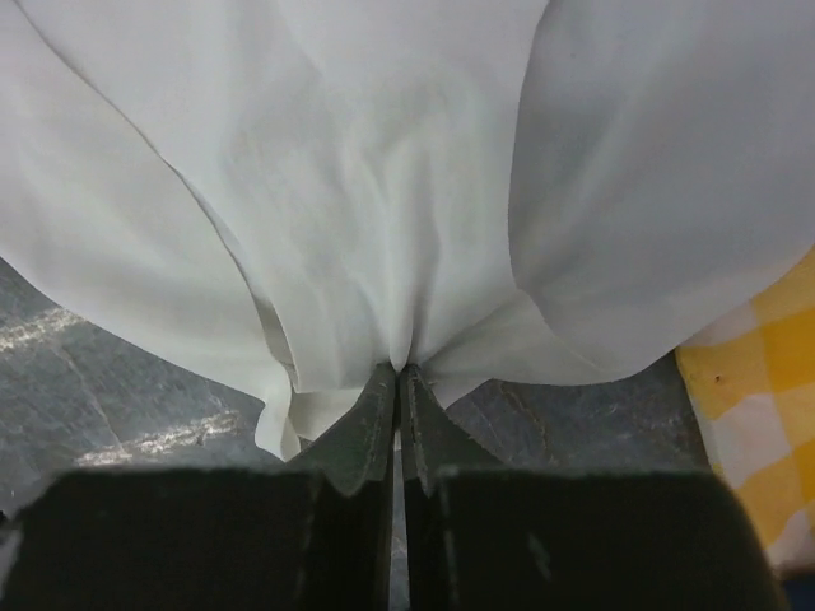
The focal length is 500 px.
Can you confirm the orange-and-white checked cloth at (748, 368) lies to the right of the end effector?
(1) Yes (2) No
1
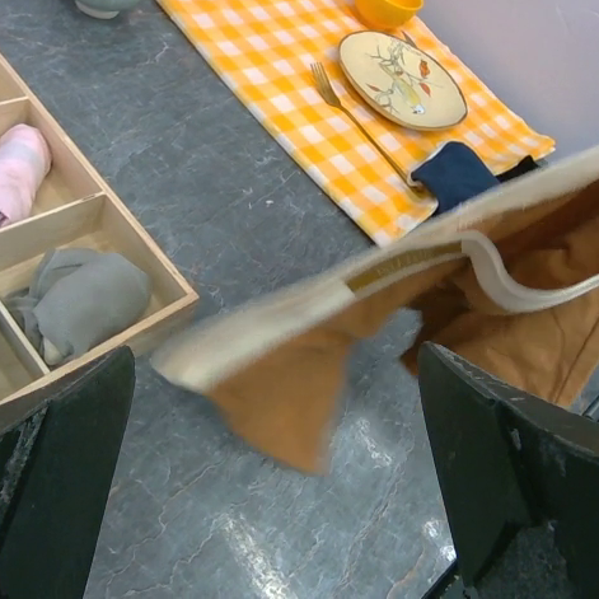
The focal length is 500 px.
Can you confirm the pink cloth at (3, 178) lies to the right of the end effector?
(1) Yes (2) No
2
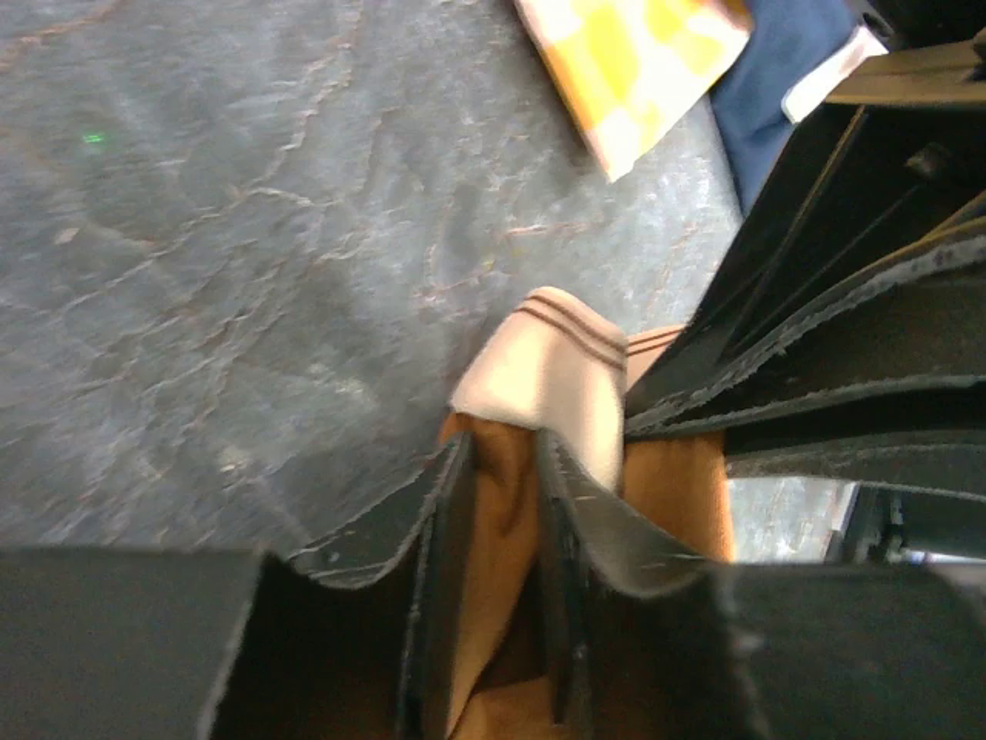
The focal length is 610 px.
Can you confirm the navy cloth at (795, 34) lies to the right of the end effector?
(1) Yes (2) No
1
